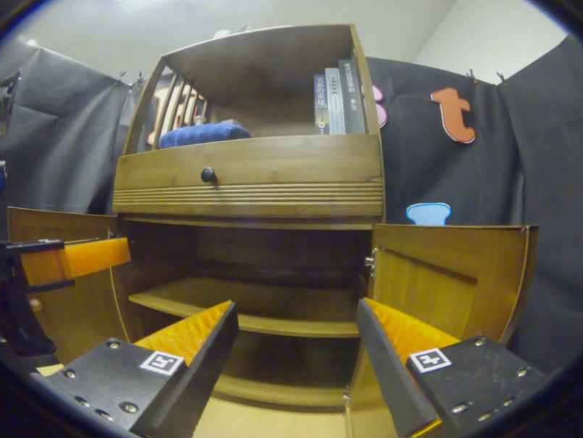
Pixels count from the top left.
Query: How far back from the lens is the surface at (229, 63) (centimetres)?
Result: 54.0
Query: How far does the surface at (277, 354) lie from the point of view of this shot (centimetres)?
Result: 60.6
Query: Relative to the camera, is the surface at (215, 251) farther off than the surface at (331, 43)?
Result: yes
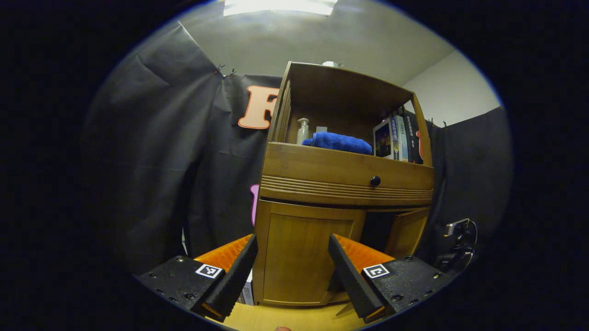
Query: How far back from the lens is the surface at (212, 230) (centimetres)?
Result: 61.3
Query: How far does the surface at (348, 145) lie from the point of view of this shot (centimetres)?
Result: 38.6
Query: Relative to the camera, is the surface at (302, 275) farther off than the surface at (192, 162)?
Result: no
